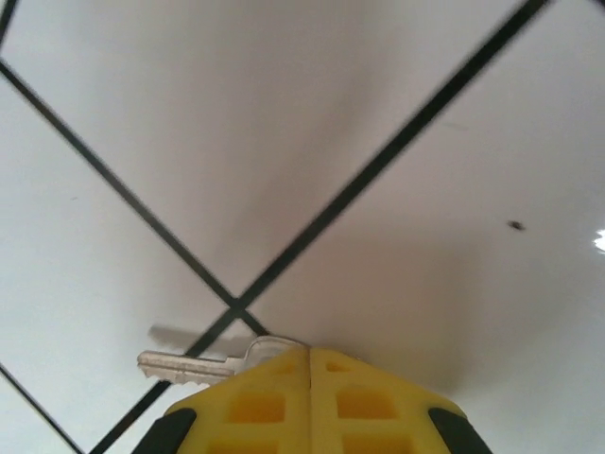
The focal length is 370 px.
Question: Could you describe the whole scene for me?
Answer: The camera looks down at a pale, glossy tiled surface crossed by dark grout lines. At the bottom, a yellow gripper has its tips together at a silver key, and there is a small dark speck off to the right along with a bright glint at the edge.

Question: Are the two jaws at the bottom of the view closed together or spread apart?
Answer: They look closed, with their tips meeting in the middle.

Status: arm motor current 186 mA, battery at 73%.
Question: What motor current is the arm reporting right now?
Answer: 186 mA

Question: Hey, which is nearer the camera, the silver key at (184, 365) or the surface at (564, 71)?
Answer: surface at (564, 71)

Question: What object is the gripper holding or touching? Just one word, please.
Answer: Key

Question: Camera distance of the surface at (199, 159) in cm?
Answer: 9.3

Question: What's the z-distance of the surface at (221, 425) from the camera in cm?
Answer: 5.9

